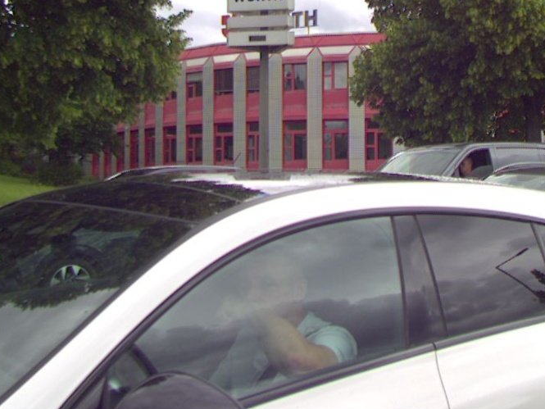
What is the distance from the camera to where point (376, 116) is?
21.7 meters

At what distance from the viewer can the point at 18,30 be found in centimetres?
1135

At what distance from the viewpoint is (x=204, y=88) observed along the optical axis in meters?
43.4

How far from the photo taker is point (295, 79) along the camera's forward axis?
40649mm

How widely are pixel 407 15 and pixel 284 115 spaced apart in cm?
1920

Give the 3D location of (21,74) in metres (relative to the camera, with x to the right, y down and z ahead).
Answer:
(-3.57, -1.80, 11.66)

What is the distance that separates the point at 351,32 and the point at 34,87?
2909 cm

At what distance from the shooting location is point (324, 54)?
39.8m

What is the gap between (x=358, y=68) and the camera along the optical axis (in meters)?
20.9

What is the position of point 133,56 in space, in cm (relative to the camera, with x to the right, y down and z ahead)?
(-209, -216, 1220)

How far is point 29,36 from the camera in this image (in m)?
11.4

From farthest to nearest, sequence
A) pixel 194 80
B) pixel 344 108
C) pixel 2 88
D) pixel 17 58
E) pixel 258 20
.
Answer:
pixel 194 80 → pixel 344 108 → pixel 258 20 → pixel 2 88 → pixel 17 58

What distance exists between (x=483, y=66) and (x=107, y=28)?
8.64 metres

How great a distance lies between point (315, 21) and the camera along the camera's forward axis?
4087cm

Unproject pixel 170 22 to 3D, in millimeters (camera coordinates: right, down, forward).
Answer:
(-1624, -2807, 12925)

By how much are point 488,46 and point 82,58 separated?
365 inches

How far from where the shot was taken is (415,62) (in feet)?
61.2

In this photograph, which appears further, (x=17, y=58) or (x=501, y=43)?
(x=501, y=43)

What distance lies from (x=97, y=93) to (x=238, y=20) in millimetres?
15834

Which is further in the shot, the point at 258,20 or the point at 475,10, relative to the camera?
the point at 258,20

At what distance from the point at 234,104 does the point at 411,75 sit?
2412 cm

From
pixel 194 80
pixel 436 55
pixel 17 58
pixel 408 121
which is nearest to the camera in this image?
pixel 17 58

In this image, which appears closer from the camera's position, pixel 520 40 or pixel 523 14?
pixel 523 14
